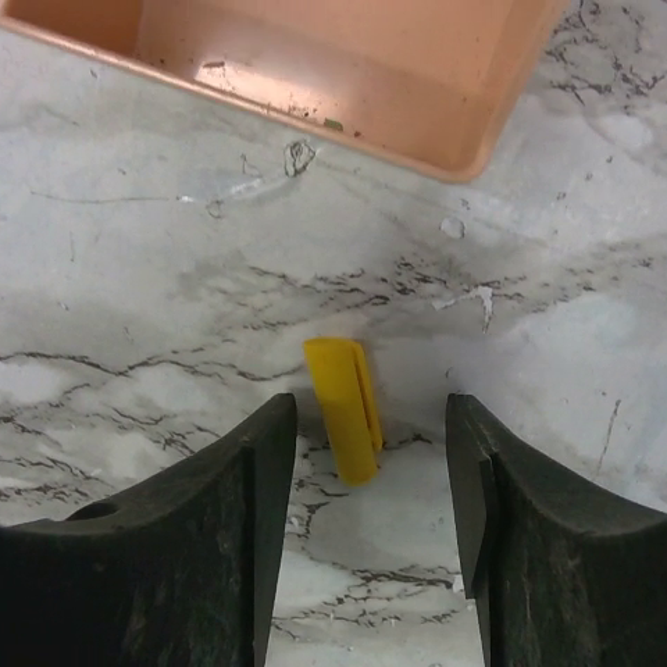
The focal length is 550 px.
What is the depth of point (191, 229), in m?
0.139
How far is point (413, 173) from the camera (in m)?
0.134
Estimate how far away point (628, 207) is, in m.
0.134
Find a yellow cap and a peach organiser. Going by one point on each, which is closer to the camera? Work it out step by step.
Yellow cap: at (341, 409), depth ~ 14.7 cm
Peach organiser: at (367, 71), depth ~ 12.5 cm
Compare the depths: 12.5 < 14.7
Answer: peach organiser
